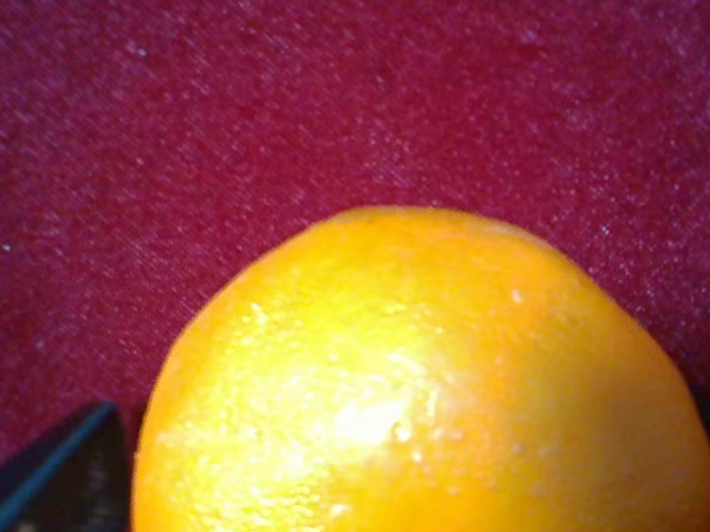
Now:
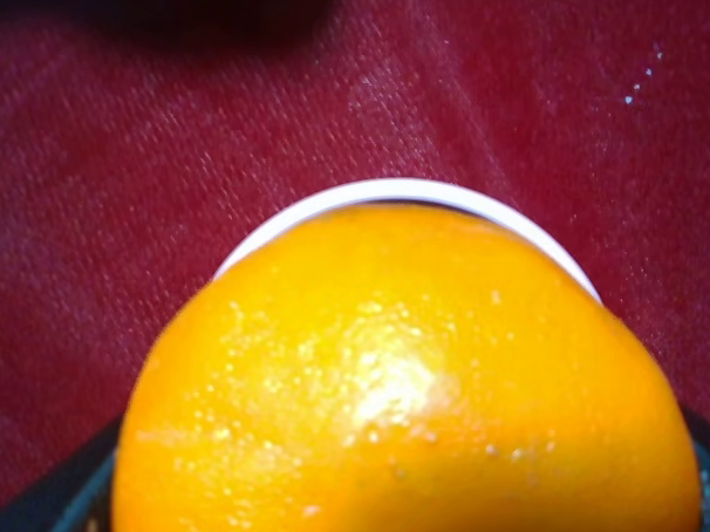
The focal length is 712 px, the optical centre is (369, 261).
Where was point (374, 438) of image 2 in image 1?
moved
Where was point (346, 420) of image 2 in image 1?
moved
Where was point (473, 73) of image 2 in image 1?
out of view
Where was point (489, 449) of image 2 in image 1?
moved
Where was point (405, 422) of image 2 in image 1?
moved
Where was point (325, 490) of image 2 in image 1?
moved
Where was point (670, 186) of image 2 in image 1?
out of view
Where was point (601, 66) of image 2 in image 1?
out of view
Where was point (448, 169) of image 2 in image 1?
out of view
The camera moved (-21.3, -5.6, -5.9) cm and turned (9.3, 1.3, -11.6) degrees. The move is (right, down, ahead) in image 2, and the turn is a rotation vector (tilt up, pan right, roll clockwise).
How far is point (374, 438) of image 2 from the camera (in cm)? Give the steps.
In image 1: it moved, so can't triangulate
Depth by eye ≈ 6.8 cm
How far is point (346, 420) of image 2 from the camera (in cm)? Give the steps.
In image 1: it moved, so can't triangulate
Depth by eye ≈ 6.9 cm
